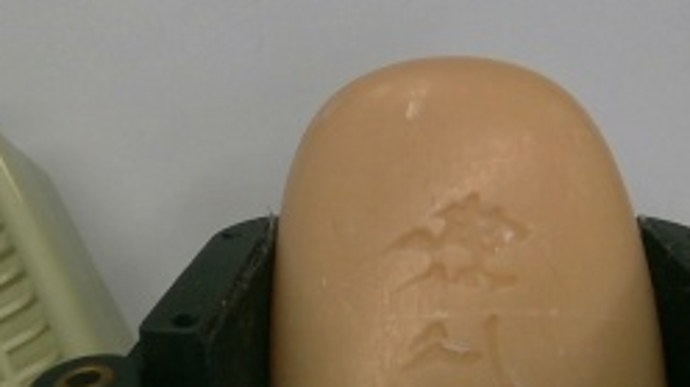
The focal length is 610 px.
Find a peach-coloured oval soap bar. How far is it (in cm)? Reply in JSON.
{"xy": [468, 366], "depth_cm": 7.1}
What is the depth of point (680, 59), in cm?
21.8
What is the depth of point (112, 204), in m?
0.193
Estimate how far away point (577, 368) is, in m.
0.072
